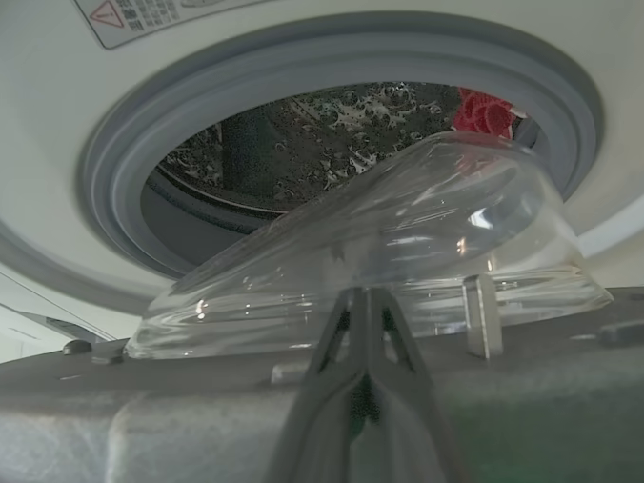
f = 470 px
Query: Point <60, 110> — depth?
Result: Roughly 18.6 centimeters from the viewpoint.
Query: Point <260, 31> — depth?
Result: Roughly 16.1 centimeters from the viewpoint.
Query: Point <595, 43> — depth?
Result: Roughly 16.7 centimeters from the viewpoint.
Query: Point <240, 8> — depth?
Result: Roughly 15.2 centimeters from the viewpoint.
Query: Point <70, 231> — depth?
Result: Roughly 27.5 centimeters from the viewpoint.
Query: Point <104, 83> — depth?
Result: Roughly 17.6 centimeters from the viewpoint.
